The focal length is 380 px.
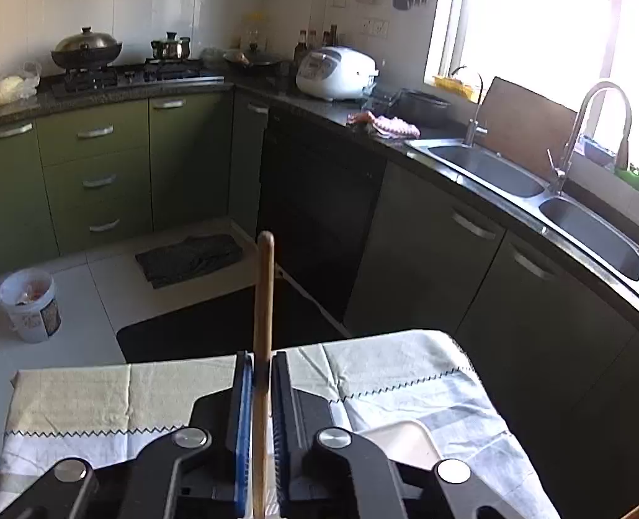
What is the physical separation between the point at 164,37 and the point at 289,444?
2.16 metres

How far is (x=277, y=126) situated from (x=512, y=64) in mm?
1001

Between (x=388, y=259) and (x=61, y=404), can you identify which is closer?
(x=61, y=404)

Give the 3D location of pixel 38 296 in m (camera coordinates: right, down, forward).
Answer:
(-1.086, 0.141, 1.190)

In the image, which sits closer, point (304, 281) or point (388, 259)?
point (388, 259)

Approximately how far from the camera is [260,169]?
1576 mm

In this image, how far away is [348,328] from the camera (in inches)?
56.27

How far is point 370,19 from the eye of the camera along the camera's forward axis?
1548mm

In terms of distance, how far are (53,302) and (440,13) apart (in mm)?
1942

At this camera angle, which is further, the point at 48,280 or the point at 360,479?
the point at 48,280

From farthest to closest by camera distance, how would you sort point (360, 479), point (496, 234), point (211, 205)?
point (211, 205), point (496, 234), point (360, 479)

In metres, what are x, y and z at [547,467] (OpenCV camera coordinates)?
(0.670, 0.562, 0.818)

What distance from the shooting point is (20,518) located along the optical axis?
40 millimetres

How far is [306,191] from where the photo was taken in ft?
4.57

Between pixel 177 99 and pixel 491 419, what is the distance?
5.061 ft

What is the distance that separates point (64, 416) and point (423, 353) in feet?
1.54

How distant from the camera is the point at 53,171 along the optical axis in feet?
4.00

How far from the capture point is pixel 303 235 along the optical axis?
1.49m

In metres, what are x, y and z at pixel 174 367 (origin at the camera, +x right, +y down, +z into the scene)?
(-0.170, 0.129, 0.420)

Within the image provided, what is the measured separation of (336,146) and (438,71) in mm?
711

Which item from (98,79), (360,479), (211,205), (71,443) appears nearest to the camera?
(360,479)

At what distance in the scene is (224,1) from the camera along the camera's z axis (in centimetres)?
176.7

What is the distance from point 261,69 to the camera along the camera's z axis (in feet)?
5.47
